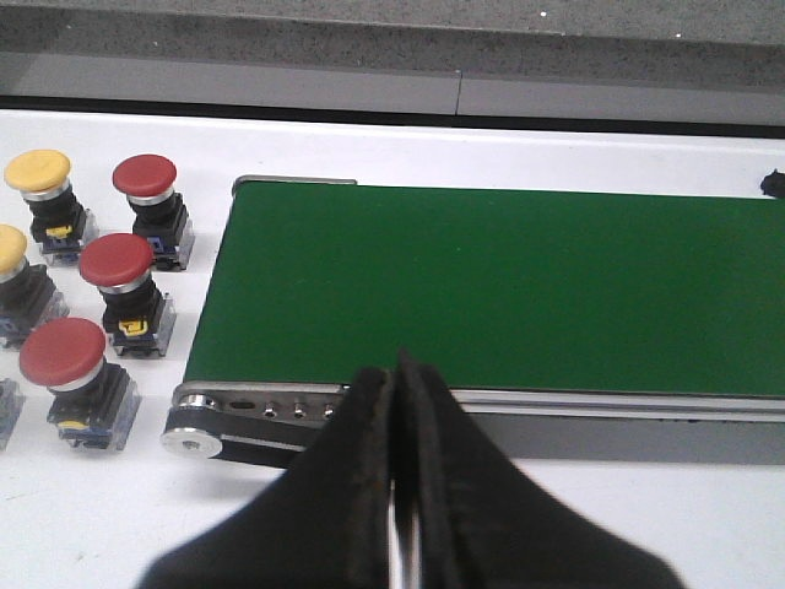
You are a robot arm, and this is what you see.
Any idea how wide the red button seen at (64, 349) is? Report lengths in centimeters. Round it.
4 cm
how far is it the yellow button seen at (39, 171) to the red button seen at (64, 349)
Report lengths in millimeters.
143 mm
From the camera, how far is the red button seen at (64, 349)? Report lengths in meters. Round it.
0.29 m
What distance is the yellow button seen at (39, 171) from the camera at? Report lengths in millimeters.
375 mm
